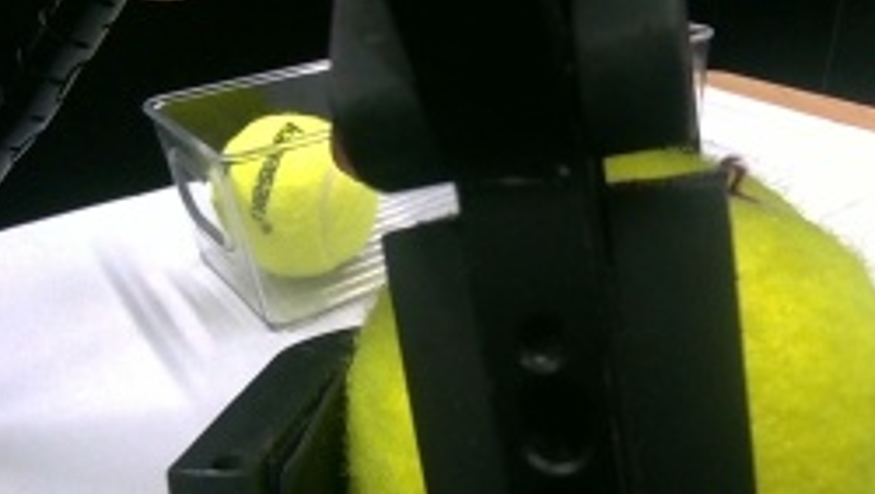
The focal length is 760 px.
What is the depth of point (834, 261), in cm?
6.1
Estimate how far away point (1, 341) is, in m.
0.30
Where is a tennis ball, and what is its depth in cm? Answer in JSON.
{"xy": [302, 204], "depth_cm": 28.3}
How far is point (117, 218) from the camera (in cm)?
39.4
